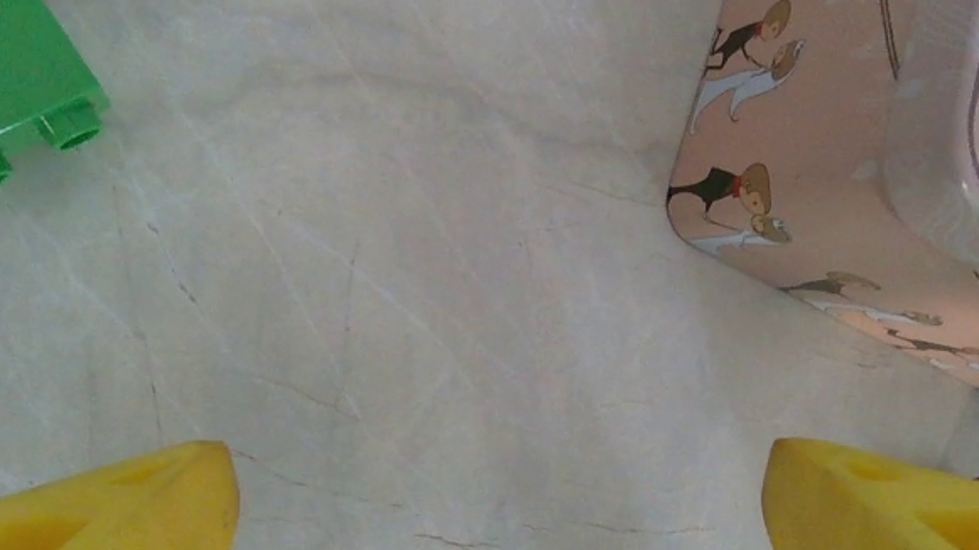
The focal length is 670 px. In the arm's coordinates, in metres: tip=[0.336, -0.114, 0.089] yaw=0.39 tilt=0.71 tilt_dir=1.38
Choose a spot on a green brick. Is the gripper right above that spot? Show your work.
Green brick: pixel (14, 73)
Spot straight below the gripper: (369, 410)
Offset right in the image ≈ -0.069 m
Offset up in the image ≈ 0.062 m
Image right, in the arm's axes = (cos(yaw), sin(yaw)) = (cos(0.39), sin(0.39)) = (0.925, 0.380)
Image up, in the arm's axes = (-sin(yaw), cos(yaw)) = (-0.380, 0.925)
Move = offset right × image right + offset up × image up = -0.069 × (0.925, 0.380) + 0.062 × (-0.380, 0.925) = (-0.087, 0.031) m
Target = tip + move = (0.336, -0.114) + (-0.087, 0.031) = (0.249, -0.083) m
Length of the move = √((-0.087)² + 0.031²) = 0.092 m
Lined up (within 0.02 m)? 0.092 ≥ 0.02, so no
